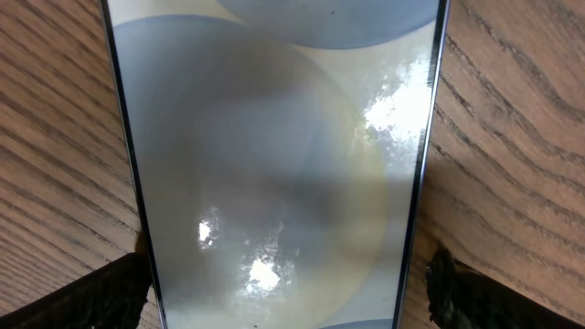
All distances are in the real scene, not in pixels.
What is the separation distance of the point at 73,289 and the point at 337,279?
71 millimetres

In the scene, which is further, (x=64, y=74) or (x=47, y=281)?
(x=47, y=281)

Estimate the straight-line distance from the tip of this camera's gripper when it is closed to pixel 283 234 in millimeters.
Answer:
14

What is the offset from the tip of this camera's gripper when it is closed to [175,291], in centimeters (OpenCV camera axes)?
(-3.8, 0.8, 0.3)

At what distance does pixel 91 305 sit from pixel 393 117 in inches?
3.50

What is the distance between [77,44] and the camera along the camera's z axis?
0.077 m

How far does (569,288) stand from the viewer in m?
0.099

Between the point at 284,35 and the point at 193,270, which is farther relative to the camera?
the point at 193,270

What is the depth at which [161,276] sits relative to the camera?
0.316 feet

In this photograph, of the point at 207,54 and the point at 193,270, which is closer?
the point at 207,54

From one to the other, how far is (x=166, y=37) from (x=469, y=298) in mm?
103

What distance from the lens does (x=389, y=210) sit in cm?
8.8

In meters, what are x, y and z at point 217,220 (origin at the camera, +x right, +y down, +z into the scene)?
(-0.023, 0.017, 0.089)

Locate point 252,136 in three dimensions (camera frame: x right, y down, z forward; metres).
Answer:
(-0.011, -0.008, 0.080)

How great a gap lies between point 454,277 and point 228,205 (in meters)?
0.068

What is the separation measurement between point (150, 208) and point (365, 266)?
6.8cm

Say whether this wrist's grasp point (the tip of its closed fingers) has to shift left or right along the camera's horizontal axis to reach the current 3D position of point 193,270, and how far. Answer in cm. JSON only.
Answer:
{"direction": "left", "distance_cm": 3.1}

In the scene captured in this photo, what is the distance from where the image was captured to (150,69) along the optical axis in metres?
0.076

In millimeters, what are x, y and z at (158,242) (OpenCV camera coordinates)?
(-42, 24, 92)

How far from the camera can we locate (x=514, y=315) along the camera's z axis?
63mm

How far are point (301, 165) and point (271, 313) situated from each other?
0.053 metres

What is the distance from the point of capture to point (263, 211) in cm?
8.7

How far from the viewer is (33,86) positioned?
80 mm

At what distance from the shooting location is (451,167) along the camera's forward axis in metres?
0.086
